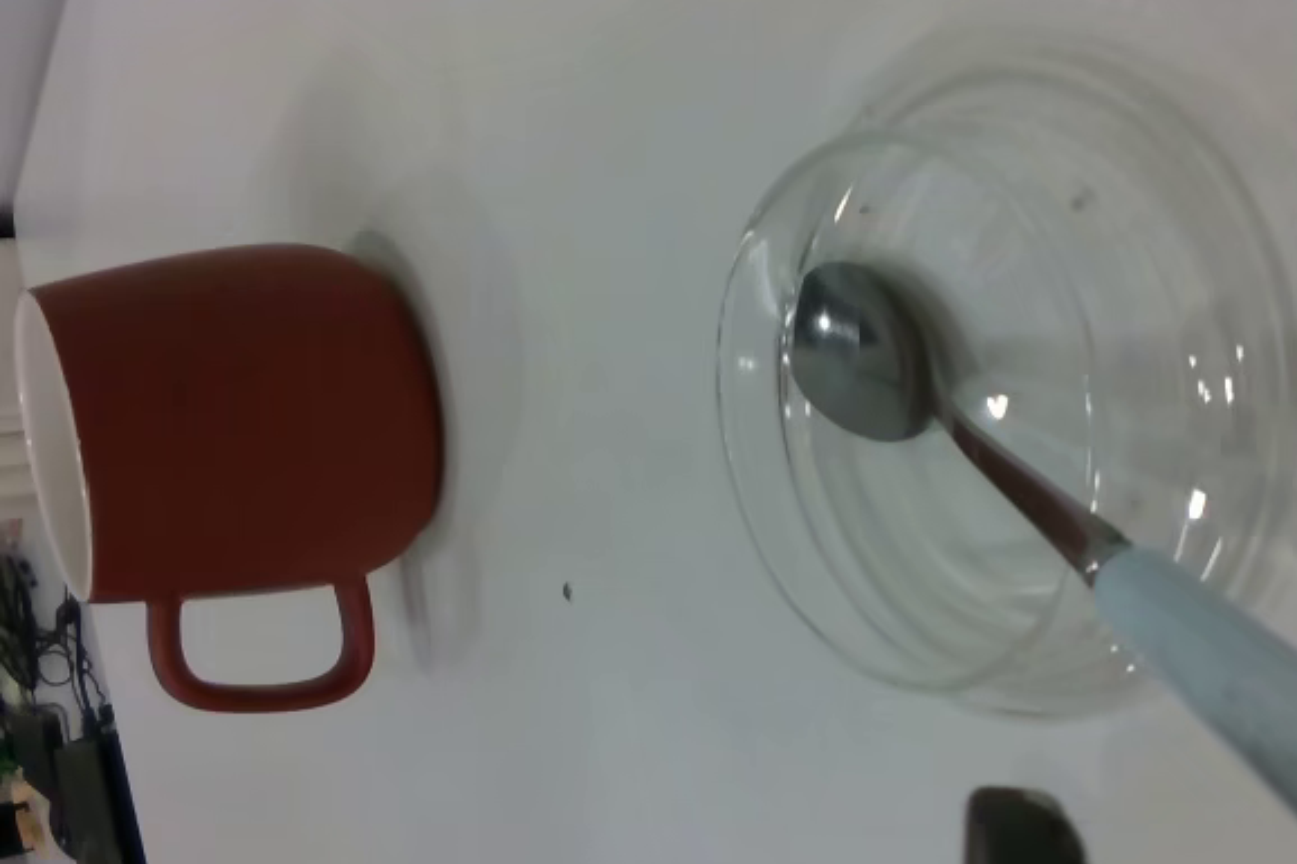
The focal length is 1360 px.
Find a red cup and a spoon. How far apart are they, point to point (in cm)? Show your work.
Red cup: at (247, 445), depth ≈ 32.9 cm
Spoon: at (1257, 705), depth ≈ 12.1 cm
Difference in the image plane ≈ 16.2 cm
Depth difference = 32.9 − 12.1 = 20.8 cm
Total distance = √(difference in the image plane² + depth difference²) = √(16.2² + 20.8²) = 26.4 cm
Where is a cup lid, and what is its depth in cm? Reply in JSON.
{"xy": [1010, 613], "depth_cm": 20.2}
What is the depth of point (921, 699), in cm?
22.2
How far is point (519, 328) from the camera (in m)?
0.317
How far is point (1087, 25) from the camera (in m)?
0.174
